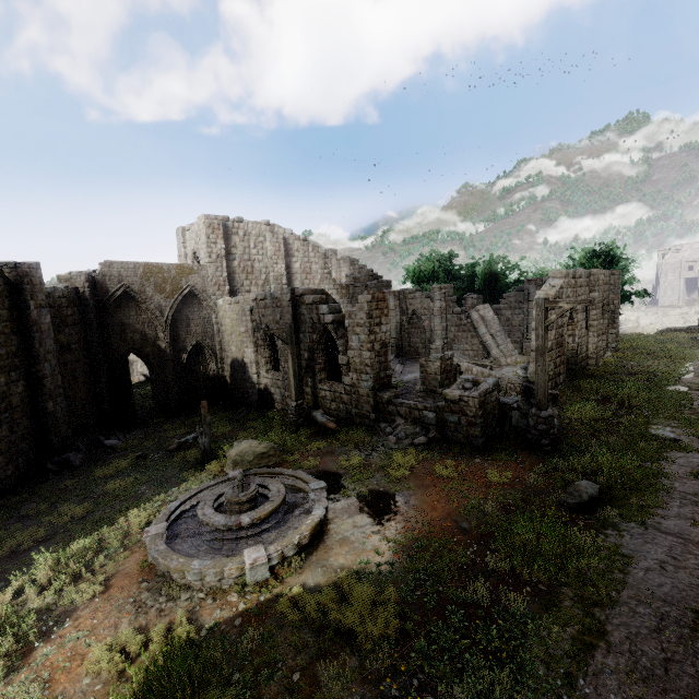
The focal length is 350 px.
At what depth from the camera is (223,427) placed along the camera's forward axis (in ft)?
56.6

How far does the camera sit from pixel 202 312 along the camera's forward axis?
24.9m

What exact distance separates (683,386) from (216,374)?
26.9 meters

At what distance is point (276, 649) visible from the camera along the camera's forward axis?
5.41m

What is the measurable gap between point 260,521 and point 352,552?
2.15m

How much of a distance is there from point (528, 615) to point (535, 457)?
19.8 feet

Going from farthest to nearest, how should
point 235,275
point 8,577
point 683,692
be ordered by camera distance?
point 235,275 > point 8,577 > point 683,692

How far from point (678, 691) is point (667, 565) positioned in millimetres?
2463

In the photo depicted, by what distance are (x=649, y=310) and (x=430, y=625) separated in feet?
240

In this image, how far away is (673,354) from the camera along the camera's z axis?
848 inches

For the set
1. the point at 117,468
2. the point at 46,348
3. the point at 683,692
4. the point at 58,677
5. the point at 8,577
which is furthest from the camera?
the point at 46,348

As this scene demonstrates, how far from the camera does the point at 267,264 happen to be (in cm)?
2828

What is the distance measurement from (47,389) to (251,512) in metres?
13.1

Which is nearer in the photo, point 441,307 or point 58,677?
point 58,677

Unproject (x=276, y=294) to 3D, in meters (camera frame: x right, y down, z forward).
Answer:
(-4.02, -3.05, 19.34)

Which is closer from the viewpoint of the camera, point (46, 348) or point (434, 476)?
point (434, 476)

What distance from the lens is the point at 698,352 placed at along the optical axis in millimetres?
21359

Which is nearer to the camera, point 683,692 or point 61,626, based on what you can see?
point 683,692

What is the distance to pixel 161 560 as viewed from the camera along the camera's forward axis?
6.96 meters

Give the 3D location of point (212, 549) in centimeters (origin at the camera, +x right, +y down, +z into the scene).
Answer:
(-289, 422, 737)

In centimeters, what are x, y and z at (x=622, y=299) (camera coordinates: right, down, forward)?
(2151, -392, 2759)

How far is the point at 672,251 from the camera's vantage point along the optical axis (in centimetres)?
6241

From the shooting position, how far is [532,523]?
7188 mm
